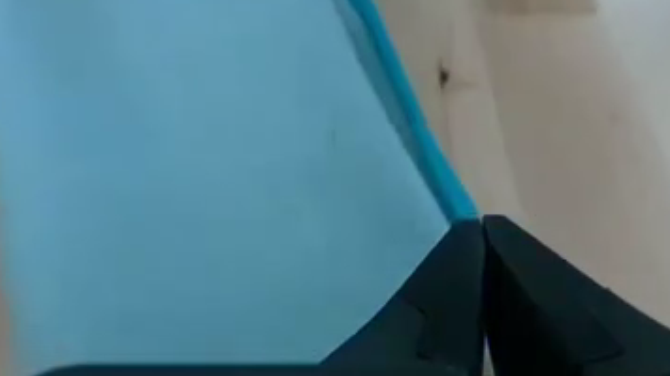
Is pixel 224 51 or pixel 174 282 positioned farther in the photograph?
pixel 224 51

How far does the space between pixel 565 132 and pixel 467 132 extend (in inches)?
1.08

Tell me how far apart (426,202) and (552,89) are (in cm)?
5.9

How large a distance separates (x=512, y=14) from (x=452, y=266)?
126 mm

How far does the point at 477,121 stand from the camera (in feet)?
0.53

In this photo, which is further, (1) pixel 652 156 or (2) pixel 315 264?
(1) pixel 652 156

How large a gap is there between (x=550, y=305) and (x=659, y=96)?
12.6 cm

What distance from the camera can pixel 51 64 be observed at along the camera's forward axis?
160mm

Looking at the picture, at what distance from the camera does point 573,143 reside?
0.517 feet

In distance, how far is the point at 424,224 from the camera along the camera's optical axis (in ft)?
0.45

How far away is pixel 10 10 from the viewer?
168 mm

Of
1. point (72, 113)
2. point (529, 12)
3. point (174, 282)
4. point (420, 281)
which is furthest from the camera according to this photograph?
point (529, 12)

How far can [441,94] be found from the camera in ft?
0.54

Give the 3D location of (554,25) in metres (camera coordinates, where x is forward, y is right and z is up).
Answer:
(0.180, 0.069, 0.051)

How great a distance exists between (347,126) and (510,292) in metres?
0.08

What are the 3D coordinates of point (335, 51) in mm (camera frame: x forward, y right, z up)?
(159, 1, 36)

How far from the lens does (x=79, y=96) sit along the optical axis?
0.508ft

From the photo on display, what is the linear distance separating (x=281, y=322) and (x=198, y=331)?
1.6cm

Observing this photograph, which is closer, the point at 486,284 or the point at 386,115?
the point at 486,284

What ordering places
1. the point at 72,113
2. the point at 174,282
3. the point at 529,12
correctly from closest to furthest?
the point at 174,282 < the point at 72,113 < the point at 529,12

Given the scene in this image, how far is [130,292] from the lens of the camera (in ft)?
0.43

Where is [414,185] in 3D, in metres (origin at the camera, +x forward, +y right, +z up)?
(0.141, 0.019, 0.001)

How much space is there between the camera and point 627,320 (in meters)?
0.06
